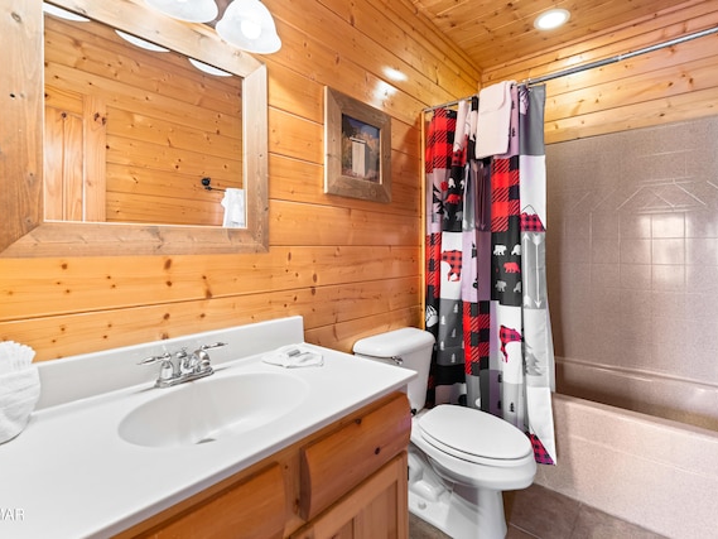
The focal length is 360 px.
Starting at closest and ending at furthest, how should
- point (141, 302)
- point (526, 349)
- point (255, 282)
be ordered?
1. point (141, 302)
2. point (255, 282)
3. point (526, 349)

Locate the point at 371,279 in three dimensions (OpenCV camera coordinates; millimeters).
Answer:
(64, 50, 1726)

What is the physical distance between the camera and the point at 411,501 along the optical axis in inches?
61.7

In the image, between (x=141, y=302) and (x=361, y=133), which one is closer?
(x=141, y=302)

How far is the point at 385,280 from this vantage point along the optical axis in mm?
1811

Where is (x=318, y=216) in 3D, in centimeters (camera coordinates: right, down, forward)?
(-16, -22, 147)

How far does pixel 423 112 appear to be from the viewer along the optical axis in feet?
6.69

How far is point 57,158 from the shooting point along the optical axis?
872 millimetres

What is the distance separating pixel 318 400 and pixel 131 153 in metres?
0.84

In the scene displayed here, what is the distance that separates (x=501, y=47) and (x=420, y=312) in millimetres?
1862

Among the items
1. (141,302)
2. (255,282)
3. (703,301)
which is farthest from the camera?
(703,301)

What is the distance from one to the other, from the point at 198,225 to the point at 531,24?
2.25 metres

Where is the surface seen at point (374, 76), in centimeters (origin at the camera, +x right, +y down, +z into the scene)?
(8, -94, 173)

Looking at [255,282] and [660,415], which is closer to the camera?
[255,282]

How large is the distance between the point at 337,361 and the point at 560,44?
2.55m

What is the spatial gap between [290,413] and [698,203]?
95.1 inches

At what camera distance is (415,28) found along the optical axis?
200 cm

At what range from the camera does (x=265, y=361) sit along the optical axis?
3.77ft

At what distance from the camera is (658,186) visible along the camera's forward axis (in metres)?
2.01

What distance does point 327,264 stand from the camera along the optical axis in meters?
1.50

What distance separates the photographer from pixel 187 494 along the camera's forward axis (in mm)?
558

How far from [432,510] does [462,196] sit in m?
1.47

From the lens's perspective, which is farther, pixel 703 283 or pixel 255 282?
pixel 703 283
